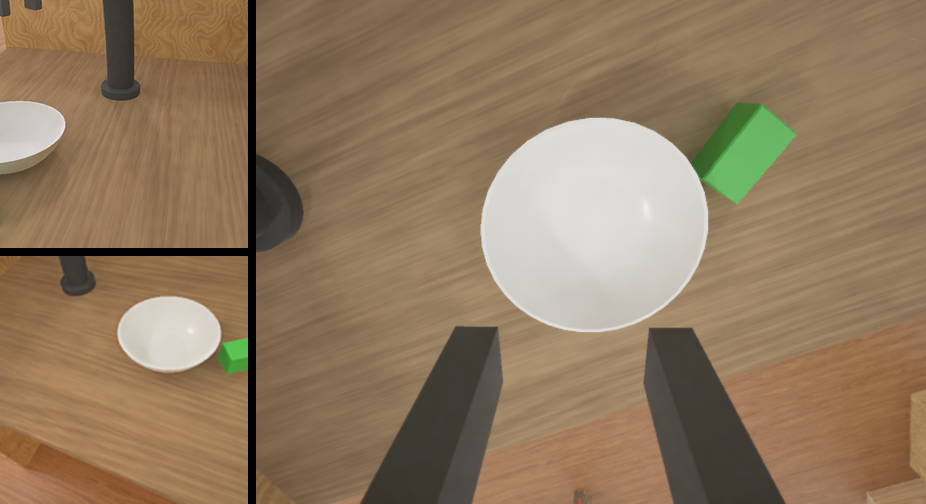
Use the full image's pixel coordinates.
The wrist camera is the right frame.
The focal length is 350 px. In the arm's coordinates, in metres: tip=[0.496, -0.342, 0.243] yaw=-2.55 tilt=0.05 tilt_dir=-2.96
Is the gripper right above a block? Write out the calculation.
Block: at (741, 149)
Where the gripper would land: (561, 184)
Offset right in the image ≈ 0.142 m
Offset up in the image ≈ 0.034 m
Image right, in the arm's axes = (cos(yaw), sin(yaw)) = (cos(-2.55), sin(-2.55)) = (-0.830, -0.558)
Image up, in the arm's axes = (-sin(yaw), cos(yaw)) = (0.558, -0.830)
Move = offset right * image right + offset up * image up = 0.142 * (-0.830, -0.558) + 0.034 * (0.558, -0.830) = (-0.099, -0.107) m
New position = tip + move = (0.496, -0.342) + (-0.099, -0.107) = (0.397, -0.449) m
Distance to move = sqrt((-0.099)^2 + (-0.107)^2) = 0.146 m
Lined up (within 0.02 m)? 0.146 >= 0.02, so no
